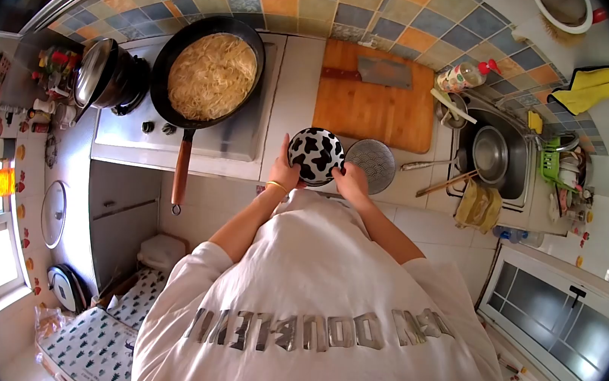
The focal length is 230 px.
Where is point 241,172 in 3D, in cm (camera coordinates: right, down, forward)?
(-18.6, -5.4, 66.8)

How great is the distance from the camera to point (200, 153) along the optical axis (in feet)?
2.164

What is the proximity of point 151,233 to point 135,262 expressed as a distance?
0.259m

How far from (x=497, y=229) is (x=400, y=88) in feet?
6.552

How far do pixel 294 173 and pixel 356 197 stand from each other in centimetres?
14.9

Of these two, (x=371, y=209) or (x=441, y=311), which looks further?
(x=371, y=209)

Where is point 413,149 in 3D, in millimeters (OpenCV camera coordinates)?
(353, -133, 688)

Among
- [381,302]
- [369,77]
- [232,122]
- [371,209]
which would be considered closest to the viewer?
[381,302]

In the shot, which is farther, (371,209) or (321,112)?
(321,112)

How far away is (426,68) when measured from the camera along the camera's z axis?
0.640 metres

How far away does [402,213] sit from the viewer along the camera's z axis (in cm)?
148.3

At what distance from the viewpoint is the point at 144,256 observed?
106.0 cm

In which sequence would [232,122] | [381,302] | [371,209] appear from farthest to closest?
[232,122]
[371,209]
[381,302]

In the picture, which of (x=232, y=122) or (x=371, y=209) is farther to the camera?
(x=232, y=122)

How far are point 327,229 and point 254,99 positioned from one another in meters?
0.533

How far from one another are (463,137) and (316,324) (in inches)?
46.56

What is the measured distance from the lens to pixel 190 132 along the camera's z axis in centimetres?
50.0

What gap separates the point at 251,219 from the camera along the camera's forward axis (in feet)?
1.390

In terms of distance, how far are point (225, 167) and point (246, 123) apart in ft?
0.529

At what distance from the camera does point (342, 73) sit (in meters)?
0.619

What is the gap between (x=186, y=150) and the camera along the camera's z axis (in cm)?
49.5

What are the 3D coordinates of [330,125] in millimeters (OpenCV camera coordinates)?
(77, -188, 662)

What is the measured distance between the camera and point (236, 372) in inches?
5.81
